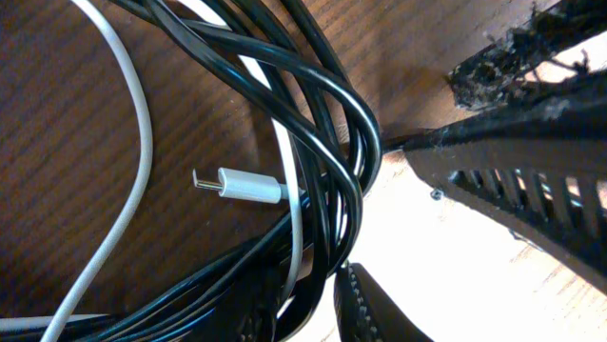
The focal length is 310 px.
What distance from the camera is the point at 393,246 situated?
10.9 cm

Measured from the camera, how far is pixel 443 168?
0.259 feet

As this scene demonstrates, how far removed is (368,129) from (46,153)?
3.27 inches

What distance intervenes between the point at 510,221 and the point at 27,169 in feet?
0.394

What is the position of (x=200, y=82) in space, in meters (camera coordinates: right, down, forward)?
(-0.028, -0.024, 0.085)

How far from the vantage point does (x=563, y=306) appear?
13.6 centimetres

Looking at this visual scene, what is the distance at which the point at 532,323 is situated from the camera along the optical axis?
133 millimetres

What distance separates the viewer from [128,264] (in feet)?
0.292

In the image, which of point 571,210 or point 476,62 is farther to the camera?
point 476,62

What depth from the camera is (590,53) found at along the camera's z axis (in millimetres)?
112

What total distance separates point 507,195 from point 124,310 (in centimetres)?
10.8

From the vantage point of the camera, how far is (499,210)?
0.233ft

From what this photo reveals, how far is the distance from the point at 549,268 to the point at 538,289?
0.010 m

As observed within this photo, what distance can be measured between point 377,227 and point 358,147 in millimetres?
36

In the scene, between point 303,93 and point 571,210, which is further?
point 303,93

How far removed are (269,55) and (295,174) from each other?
3.2 centimetres

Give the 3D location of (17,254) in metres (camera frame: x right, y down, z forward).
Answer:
(-0.076, 0.022, 0.082)

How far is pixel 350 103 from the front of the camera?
0.076m

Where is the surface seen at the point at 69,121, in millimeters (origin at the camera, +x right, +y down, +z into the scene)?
(-60, -13, 79)

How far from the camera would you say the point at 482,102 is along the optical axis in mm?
101

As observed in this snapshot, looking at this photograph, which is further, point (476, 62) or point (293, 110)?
point (476, 62)
